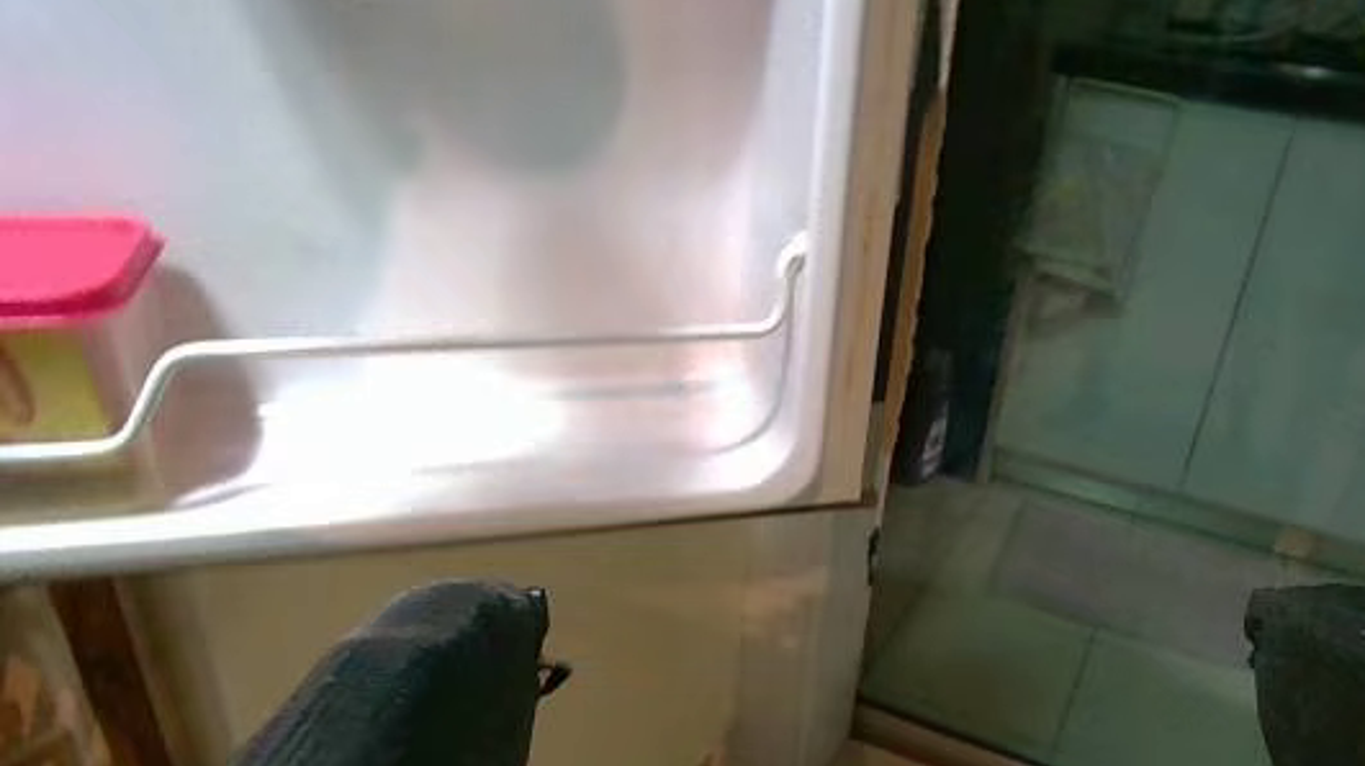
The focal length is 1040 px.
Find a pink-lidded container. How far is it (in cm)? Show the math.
Position in the image: (65, 309)
Edges: (80, 217), (80, 438)
Span in the image = 438 − 217 = 221 px
Physical span ≈ 6.1 cm
Depth = focal length × physical span / span in the image = 1040 × 6.1 / 221 = 28.7 cm
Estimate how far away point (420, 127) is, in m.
0.293
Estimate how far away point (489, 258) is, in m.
0.315
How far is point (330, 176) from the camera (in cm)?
29.1
